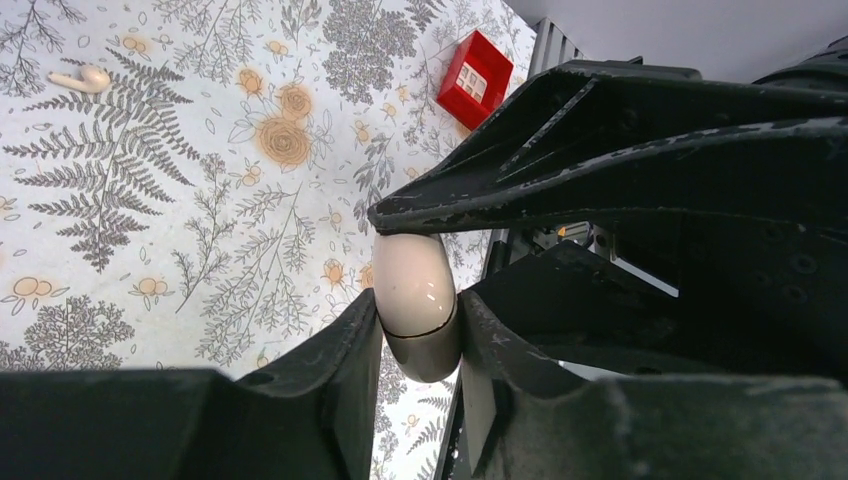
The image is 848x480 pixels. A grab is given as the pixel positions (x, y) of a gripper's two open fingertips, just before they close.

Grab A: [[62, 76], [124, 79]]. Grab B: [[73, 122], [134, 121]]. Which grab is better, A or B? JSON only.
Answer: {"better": "A", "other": "misses"}

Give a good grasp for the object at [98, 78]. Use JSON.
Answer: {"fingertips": [[58, 75], [129, 83]]}

